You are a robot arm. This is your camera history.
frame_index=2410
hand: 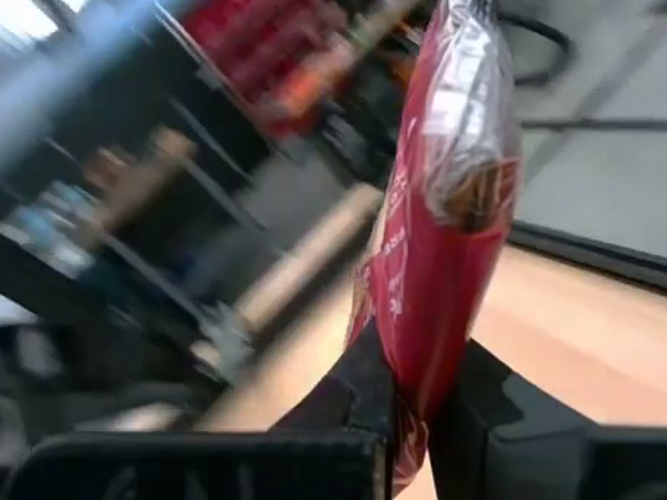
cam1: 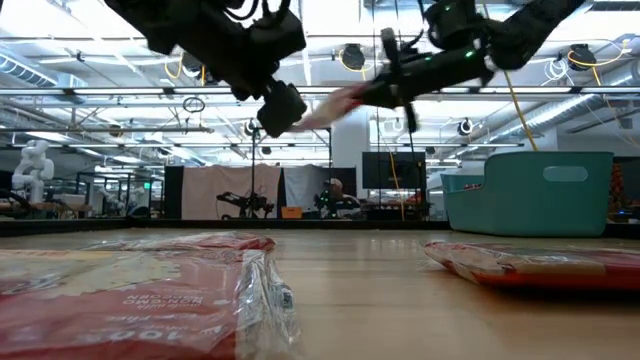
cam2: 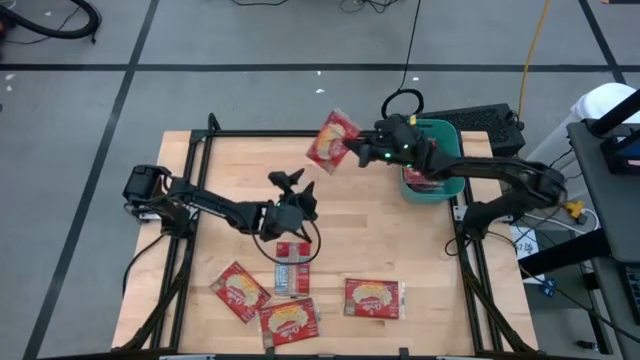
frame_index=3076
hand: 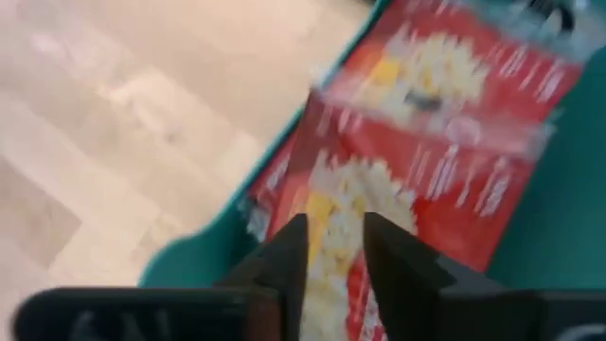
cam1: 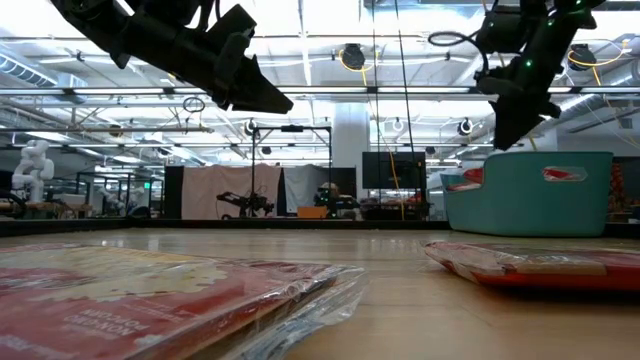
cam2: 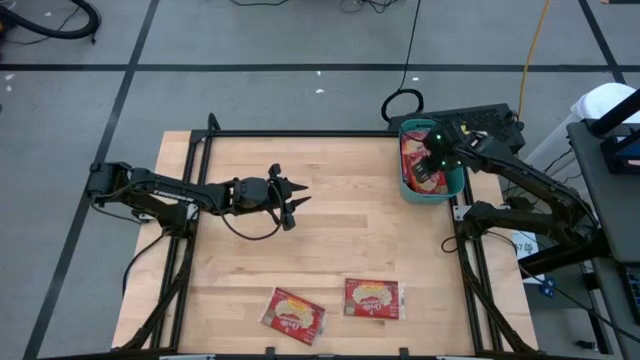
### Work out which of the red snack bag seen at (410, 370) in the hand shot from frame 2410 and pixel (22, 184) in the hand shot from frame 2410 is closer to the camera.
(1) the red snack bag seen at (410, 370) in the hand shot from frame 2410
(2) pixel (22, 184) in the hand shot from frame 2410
1

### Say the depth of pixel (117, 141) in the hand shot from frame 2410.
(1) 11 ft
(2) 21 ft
1

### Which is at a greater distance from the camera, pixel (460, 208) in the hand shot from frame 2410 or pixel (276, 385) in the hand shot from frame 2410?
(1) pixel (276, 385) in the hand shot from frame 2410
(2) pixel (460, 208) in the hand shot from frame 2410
1

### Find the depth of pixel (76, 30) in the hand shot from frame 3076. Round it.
1 ft

